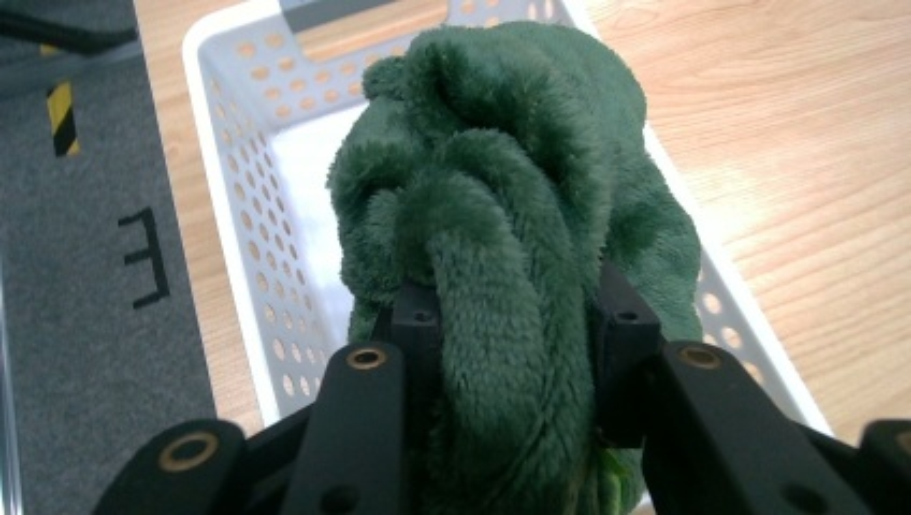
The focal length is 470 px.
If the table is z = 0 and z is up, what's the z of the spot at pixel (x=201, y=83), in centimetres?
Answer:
7.7
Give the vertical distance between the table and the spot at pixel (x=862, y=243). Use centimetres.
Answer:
0.0
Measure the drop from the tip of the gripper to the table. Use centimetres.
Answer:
12.8
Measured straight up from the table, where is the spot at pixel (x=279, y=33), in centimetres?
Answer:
6.4
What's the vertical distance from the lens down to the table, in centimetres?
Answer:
23.9
